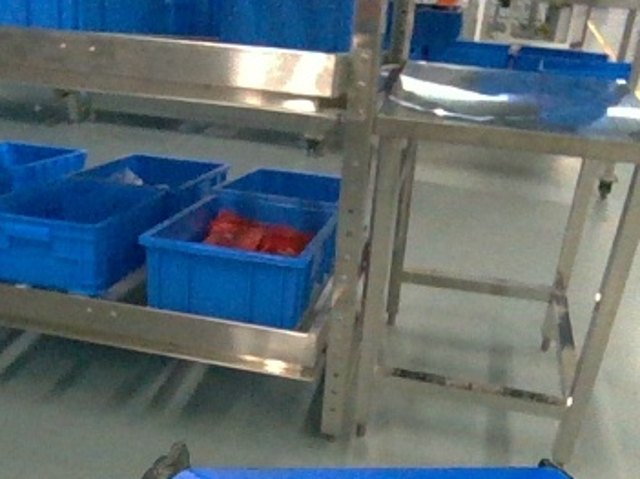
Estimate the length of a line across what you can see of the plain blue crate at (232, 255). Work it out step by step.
Real size ≈ 39.5 cm
Endpoints: (142, 241), (325, 270)
Size in the image = √((325 - 142)² + (270 - 241)²) = 185 px
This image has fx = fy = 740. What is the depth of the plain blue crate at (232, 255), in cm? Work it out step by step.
Distance from the camera = focal length × real size / size in the image = 740 × 39.5 / 185 = 158.0 cm
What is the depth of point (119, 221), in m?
1.680
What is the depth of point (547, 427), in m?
1.875
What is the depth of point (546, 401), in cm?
164.0
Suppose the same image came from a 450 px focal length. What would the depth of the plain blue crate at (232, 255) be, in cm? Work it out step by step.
Distance from the camera = focal length × real size / size in the image = 450 × 39.5 / 185 = 96.1 cm
